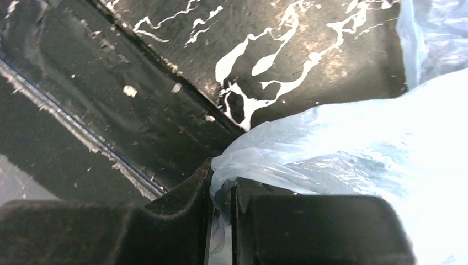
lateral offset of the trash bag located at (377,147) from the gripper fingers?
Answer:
right by 3.3in
